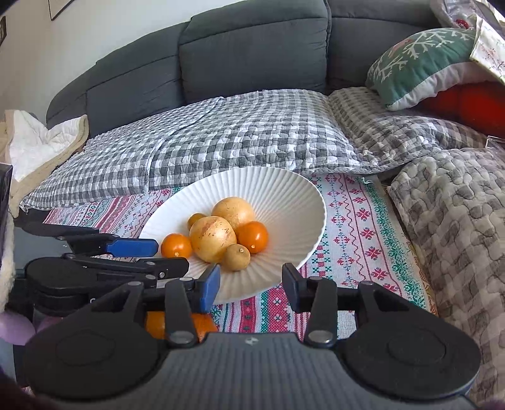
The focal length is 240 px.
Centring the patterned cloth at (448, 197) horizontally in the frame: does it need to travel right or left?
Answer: Left.
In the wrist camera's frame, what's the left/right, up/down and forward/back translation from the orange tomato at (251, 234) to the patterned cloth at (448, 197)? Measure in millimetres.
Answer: Right: 205 millimetres; up: 38 millimetres; back: 55 millimetres.
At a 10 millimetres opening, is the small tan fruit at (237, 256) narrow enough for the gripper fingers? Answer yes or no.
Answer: No.
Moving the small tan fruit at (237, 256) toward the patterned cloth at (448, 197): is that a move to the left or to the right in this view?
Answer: Right.
